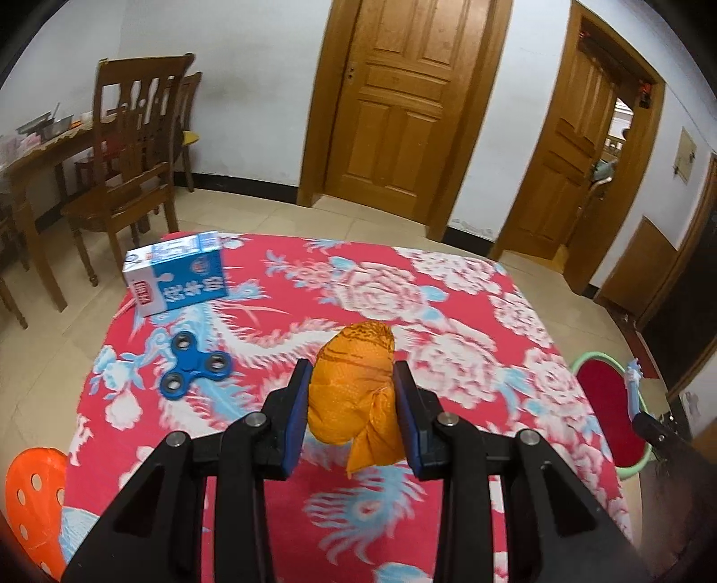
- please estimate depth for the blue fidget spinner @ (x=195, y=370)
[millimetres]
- about 201 mm
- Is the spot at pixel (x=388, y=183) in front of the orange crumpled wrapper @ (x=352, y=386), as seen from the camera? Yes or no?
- no
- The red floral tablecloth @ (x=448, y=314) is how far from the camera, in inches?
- about 13.0 in
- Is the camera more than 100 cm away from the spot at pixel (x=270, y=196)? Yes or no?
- yes
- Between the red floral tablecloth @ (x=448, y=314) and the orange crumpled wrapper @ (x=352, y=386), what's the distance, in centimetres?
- about 25.7 cm
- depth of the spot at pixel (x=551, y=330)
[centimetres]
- about 127.3 cm
